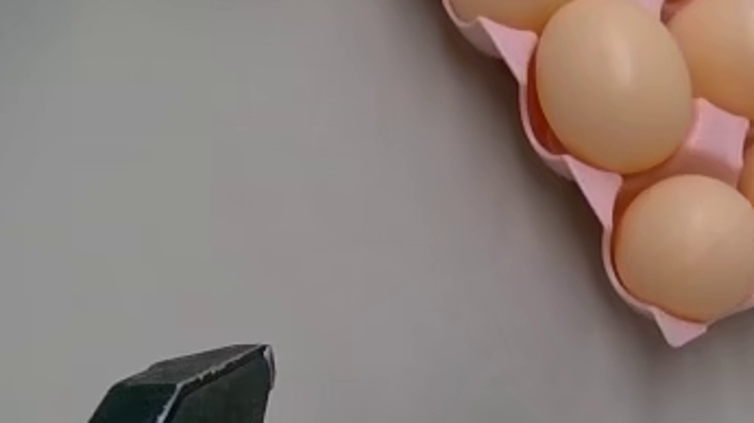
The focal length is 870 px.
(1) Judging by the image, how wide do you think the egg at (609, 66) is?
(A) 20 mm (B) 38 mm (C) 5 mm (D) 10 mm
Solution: (B)
